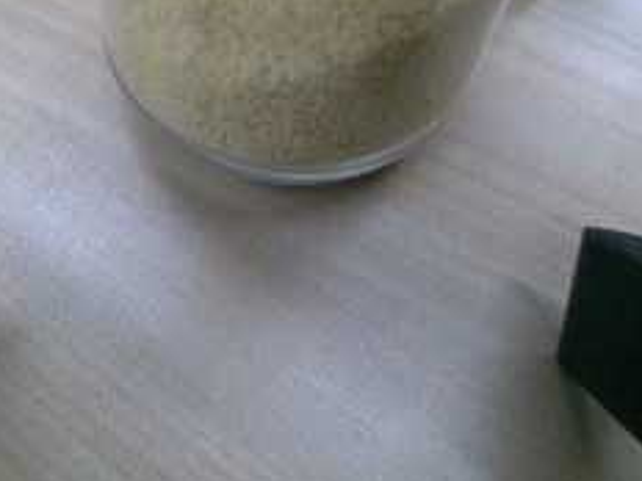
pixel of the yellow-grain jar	<314, 20>
